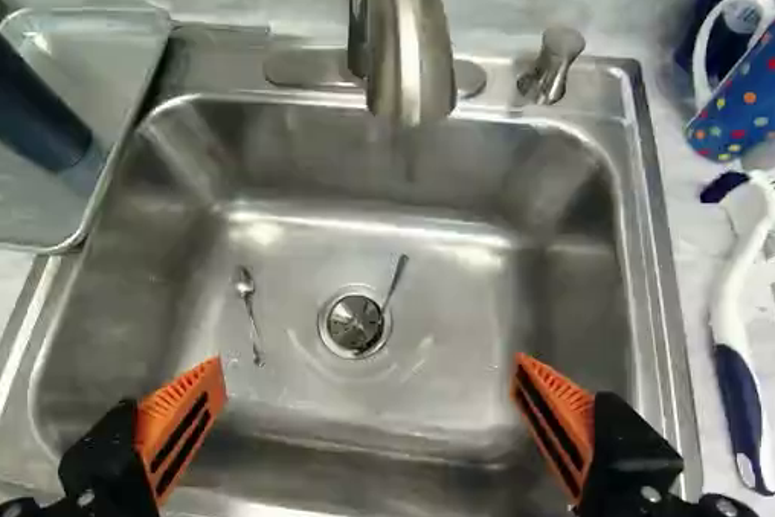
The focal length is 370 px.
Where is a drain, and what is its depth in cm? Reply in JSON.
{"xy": [353, 327], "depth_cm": 53.6}
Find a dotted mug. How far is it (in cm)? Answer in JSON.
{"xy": [736, 118], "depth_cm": 32.8}
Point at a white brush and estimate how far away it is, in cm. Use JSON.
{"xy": [766, 202], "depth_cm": 31.4}
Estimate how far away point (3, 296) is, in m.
0.382
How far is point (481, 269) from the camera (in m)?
0.547
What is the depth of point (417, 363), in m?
0.514
